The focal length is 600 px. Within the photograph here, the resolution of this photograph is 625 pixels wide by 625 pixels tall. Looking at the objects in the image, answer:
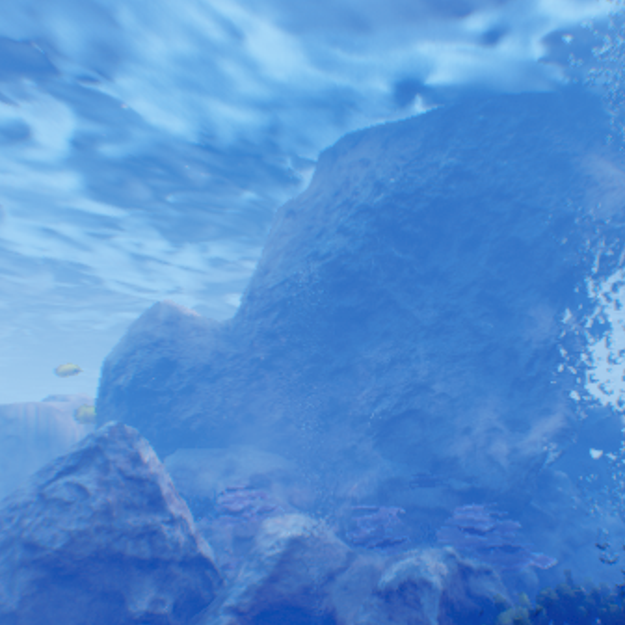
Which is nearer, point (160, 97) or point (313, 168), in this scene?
point (160, 97)

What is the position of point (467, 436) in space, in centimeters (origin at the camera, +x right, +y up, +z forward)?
(360, -287, 1305)

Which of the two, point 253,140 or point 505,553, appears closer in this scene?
point 505,553

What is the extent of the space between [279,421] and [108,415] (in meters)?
4.45

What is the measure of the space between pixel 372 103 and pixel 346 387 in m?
6.87

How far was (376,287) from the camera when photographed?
14.5m

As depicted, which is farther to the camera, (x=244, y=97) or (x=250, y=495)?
(x=244, y=97)

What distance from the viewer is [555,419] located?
12.5 meters

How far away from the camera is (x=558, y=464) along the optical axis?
14513mm

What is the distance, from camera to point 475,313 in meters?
14.3

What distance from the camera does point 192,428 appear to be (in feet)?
48.0

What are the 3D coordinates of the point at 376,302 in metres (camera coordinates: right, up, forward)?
(1.65, 0.18, 14.51)

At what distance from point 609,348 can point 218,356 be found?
1767 inches

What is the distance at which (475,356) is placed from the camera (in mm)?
14114

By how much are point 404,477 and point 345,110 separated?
895cm

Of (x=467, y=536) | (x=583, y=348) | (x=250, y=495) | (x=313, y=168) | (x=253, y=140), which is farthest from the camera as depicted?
(x=313, y=168)

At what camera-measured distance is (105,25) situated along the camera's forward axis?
500 inches

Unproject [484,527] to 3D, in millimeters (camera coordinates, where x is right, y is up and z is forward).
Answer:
(3352, -4193, 10813)

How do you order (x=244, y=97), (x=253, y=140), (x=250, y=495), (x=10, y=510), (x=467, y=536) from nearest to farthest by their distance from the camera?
1. (x=10, y=510)
2. (x=467, y=536)
3. (x=250, y=495)
4. (x=244, y=97)
5. (x=253, y=140)

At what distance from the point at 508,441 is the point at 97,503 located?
818cm

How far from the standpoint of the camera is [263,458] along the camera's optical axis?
14.4 m

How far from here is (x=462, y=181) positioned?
47.2 ft

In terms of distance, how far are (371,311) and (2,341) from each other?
32.3m
